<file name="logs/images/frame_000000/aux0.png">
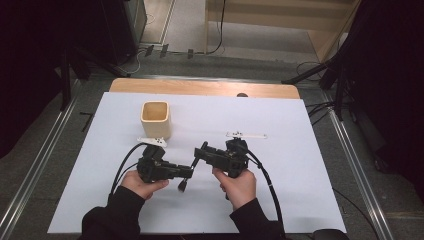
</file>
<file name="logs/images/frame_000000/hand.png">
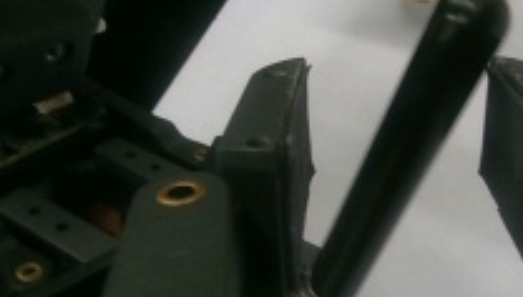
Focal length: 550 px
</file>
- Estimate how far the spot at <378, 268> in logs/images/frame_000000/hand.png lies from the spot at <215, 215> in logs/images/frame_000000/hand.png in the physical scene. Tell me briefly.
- My estimate is 19.0 cm.
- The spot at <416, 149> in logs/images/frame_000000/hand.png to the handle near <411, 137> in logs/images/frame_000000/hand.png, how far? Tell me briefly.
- About 0.3 cm, straight-line.
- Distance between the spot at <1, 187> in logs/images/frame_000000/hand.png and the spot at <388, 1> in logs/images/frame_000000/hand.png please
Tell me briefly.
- About 24.6 cm.
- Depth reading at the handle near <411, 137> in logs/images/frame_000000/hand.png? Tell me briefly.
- I'd say 8.8 cm.
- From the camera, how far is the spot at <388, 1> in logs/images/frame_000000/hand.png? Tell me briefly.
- The camera is 32.9 cm from the spot at <388, 1> in logs/images/frame_000000/hand.png.
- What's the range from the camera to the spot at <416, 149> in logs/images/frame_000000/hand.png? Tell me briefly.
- Roughly 8.9 cm.
